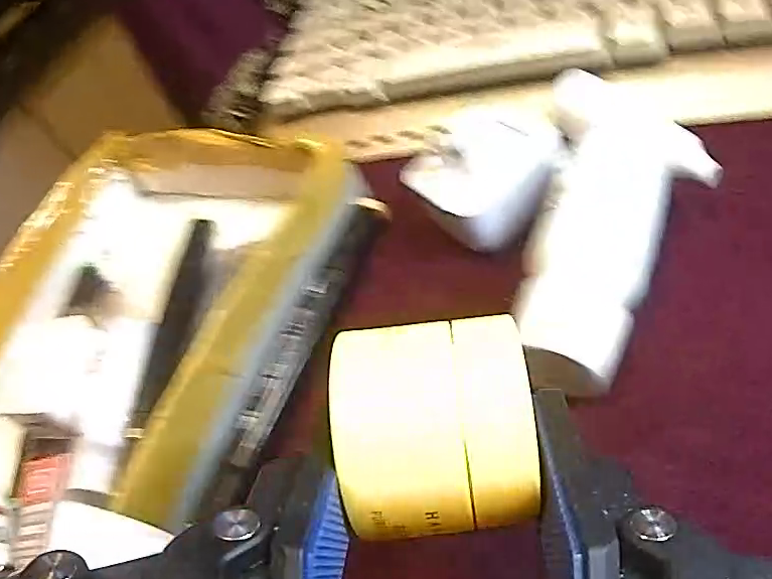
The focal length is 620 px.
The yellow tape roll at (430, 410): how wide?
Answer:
around 0.032 metres
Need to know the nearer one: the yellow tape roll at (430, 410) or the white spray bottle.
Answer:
the yellow tape roll
